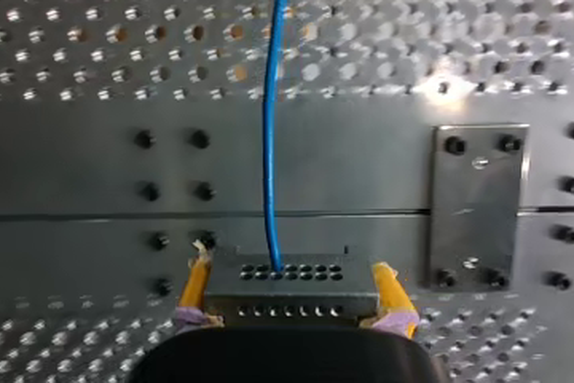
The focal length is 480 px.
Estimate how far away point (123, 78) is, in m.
0.255
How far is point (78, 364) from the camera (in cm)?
30.7
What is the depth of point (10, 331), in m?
0.299
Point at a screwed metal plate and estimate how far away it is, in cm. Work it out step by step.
Position in the image: (477, 203)
Opposite edges: (471, 291), (481, 127)
Size in pixels = √((481 - 471)² + (291 - 127)²) = 164 px
Physical size ≈ 9.8 cm
Distance = focal length × physical size / size in pixels = 480 × 9.8 / 164 = 28.7 cm
